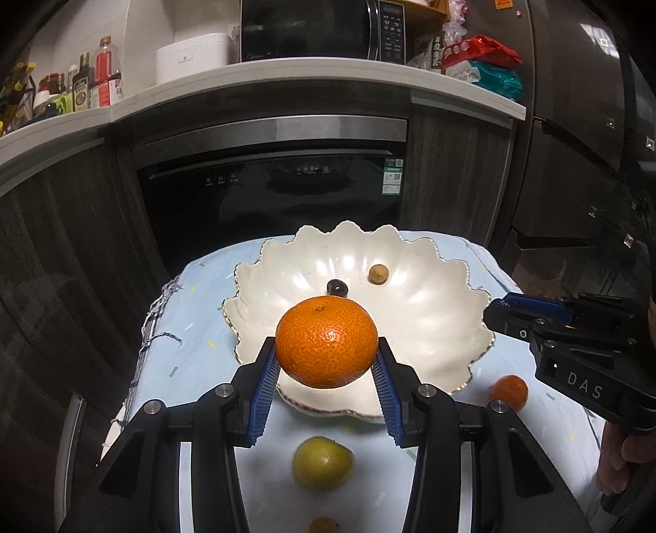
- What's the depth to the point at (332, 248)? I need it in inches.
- Looks like 14.2 in.
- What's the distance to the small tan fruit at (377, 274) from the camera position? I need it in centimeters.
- Maybe 33.8 cm.
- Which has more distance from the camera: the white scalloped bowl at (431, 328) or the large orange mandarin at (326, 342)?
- The white scalloped bowl is the more distant one.
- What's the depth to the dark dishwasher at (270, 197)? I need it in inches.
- 20.6 in from the camera.
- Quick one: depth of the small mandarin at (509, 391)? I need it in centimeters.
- About 17.8 cm.
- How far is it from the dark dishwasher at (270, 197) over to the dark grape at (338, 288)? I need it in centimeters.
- That's roughly 31.4 cm.
